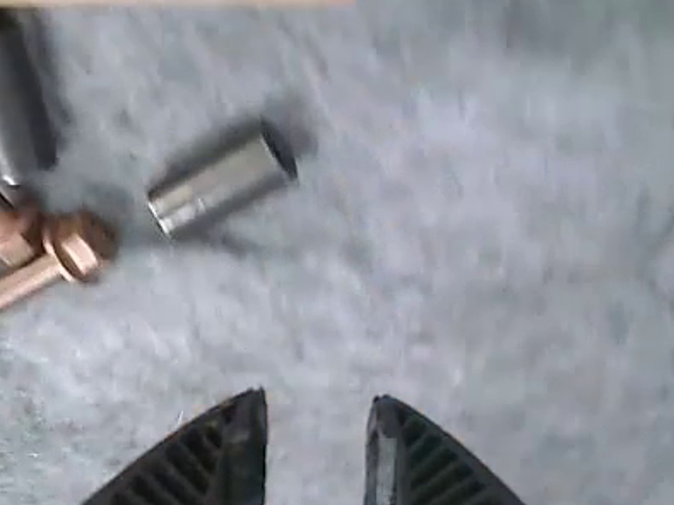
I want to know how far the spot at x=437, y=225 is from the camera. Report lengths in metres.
Close to 0.20 m.
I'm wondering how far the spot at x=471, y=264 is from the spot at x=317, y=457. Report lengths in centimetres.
8 cm or so.
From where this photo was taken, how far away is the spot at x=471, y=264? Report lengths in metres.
Close to 0.21 m.
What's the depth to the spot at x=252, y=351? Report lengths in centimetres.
It's about 22 cm away.
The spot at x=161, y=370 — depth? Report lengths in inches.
Close to 9 in.
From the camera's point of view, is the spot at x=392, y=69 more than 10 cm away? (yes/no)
Yes.
